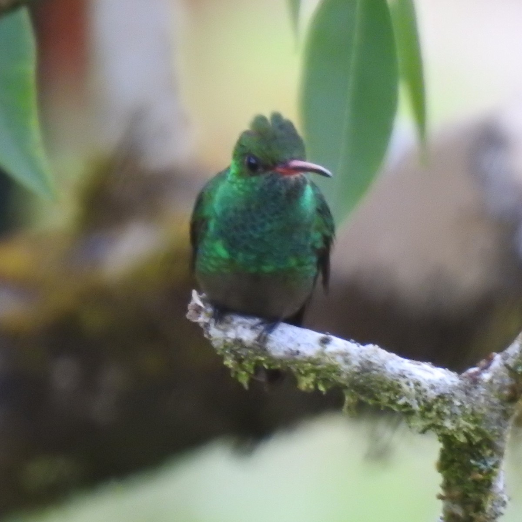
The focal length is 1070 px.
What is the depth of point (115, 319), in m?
0.37
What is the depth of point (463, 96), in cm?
40.5
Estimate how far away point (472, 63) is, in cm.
40.2
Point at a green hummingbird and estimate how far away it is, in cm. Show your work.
Position in the image: (262, 228)
Opposite edges: (264, 334), (273, 114)
Apparent size = sqrt((273 - 264)^2 + (334 - 114)^2) = 220 px
Real size: about 6.3 cm
Distance = focal length * real size / apparent size = 1070 * 6.3 / 220 = 30.6 cm
